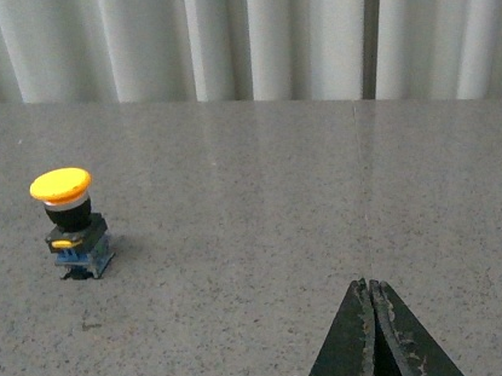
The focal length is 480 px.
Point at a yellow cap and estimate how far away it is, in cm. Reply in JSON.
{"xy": [61, 186], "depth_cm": 32.5}
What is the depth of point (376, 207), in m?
0.438
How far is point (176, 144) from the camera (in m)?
0.562
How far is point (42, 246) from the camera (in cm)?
39.2
